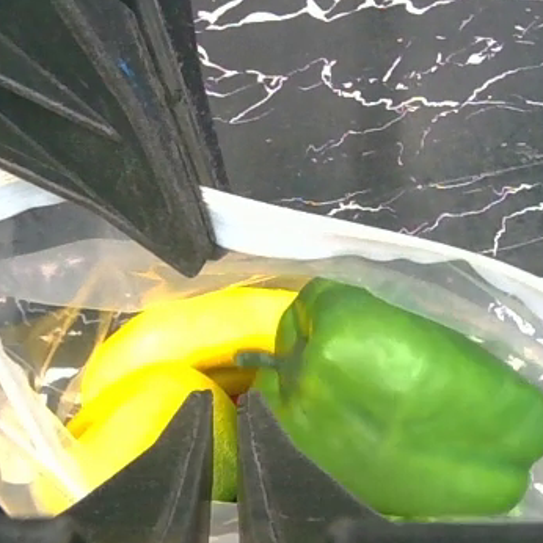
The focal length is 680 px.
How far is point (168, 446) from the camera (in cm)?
10.8
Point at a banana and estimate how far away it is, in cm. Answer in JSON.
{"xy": [190, 331], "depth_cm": 25.7}
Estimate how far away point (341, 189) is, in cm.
37.1
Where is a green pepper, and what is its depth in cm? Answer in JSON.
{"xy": [399, 404], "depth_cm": 18.9}
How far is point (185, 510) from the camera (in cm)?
8.4
